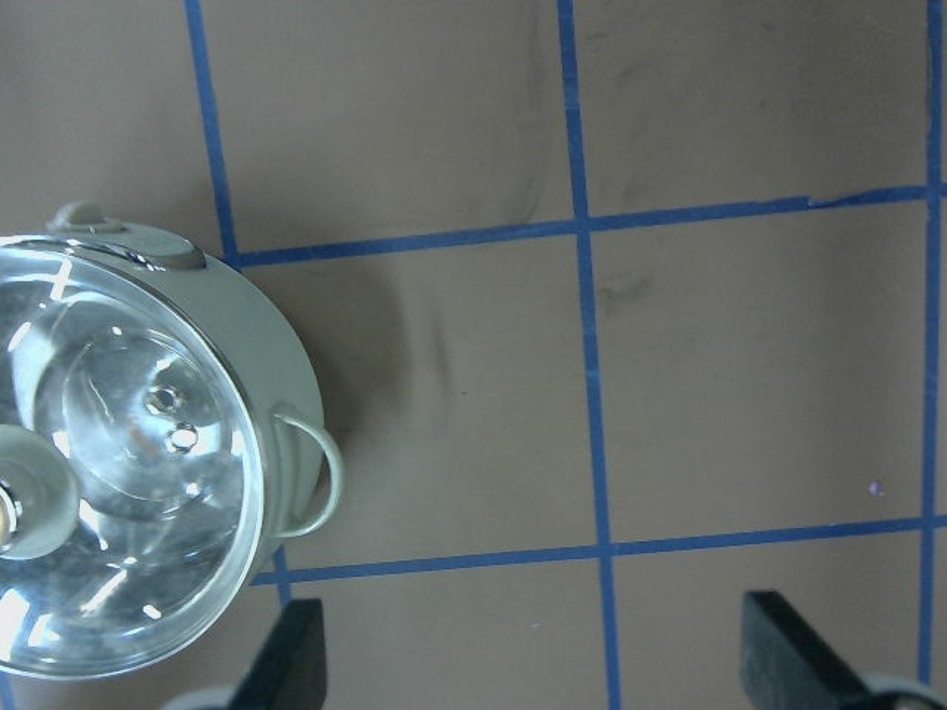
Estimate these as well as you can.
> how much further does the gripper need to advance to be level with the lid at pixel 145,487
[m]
0.274
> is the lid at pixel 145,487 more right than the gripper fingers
No
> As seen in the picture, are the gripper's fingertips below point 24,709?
No
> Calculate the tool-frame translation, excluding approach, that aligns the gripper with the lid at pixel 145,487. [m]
left 0.224, down 0.052
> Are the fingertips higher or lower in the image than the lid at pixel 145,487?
Lower
